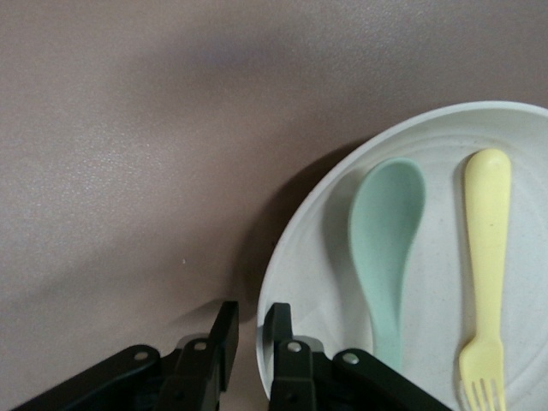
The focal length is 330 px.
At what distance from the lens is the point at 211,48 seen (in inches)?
5.31

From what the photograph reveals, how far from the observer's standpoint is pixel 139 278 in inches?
6.00

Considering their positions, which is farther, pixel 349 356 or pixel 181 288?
pixel 181 288

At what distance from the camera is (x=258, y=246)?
0.16 meters

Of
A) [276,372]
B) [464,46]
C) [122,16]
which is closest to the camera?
[276,372]

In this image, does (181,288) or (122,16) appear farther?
(181,288)

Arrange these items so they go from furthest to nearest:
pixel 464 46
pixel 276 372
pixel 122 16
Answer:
pixel 464 46 → pixel 122 16 → pixel 276 372

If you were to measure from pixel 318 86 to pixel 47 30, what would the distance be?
10.7 centimetres

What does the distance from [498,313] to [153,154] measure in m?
0.20

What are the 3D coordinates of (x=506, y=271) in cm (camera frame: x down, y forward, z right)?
(3.5, 18.6, 13.0)

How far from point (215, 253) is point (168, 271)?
2.3 centimetres

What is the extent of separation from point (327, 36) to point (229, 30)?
0.136 ft

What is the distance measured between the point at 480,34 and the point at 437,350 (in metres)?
0.17

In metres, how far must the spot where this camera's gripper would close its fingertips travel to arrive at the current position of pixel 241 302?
0.02

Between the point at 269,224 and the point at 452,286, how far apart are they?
0.11m

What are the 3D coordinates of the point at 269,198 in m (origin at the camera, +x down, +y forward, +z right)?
(-0.005, 0.154, -0.003)

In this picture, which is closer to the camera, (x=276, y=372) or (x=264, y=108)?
(x=276, y=372)

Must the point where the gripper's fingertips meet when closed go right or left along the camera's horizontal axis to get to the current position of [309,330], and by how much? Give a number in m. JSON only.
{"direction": "right", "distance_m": 0.027}

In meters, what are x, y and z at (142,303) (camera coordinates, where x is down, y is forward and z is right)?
(0.044, 0.155, -0.063)

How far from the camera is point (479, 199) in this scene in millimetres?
162

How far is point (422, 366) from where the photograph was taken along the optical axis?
191mm

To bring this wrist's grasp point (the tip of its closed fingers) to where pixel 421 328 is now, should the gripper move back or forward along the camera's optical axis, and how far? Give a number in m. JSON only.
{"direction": "forward", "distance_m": 0.020}

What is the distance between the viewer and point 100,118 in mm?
134

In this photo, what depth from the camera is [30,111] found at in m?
0.13

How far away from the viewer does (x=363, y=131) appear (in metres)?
0.15

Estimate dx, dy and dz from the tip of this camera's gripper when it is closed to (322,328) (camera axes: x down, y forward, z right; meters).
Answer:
(0.000, 0.008, 0.034)

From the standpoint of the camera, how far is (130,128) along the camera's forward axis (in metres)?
0.14
